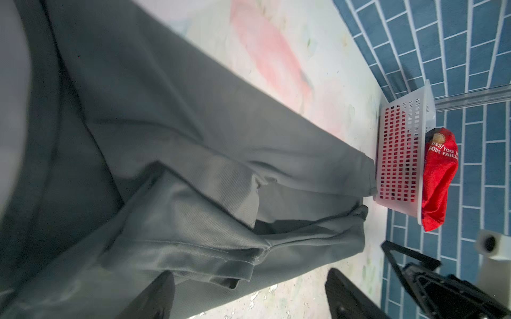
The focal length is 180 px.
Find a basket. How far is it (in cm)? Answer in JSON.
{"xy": [408, 115], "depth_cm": 48.7}
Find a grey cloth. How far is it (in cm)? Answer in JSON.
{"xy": [190, 181], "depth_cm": 17.0}
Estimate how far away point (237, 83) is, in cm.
21.2
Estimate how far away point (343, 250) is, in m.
0.387
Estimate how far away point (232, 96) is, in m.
0.207
